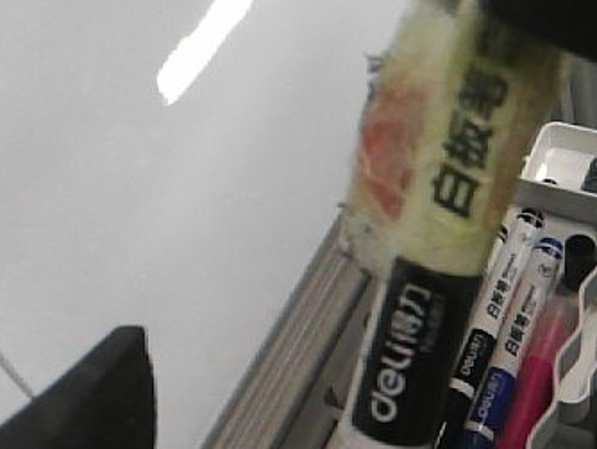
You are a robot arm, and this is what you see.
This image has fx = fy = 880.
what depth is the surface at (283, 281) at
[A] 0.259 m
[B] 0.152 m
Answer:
A
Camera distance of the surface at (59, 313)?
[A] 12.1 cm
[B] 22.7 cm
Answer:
B
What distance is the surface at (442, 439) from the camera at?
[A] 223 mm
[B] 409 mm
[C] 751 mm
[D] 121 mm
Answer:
B
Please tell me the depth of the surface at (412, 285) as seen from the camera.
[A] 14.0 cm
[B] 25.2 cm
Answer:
A
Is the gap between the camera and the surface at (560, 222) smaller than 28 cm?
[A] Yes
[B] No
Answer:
B
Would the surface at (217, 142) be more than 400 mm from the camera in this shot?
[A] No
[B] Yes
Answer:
A
